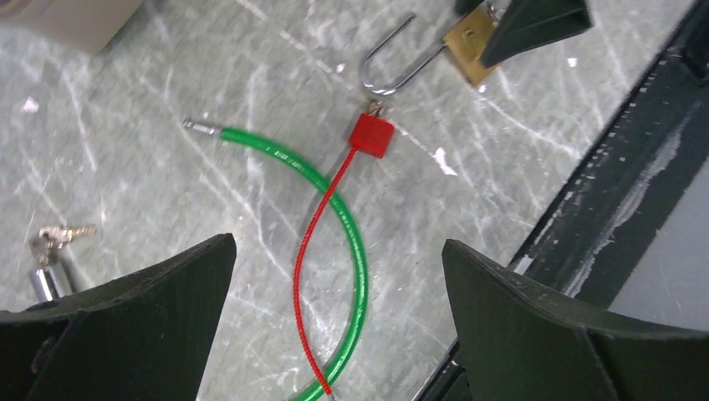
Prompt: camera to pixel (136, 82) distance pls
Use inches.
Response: 12.0

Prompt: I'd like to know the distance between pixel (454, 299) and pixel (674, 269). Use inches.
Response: 16.8

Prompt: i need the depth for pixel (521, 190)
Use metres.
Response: 0.371

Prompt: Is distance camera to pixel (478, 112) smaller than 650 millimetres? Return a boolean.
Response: true

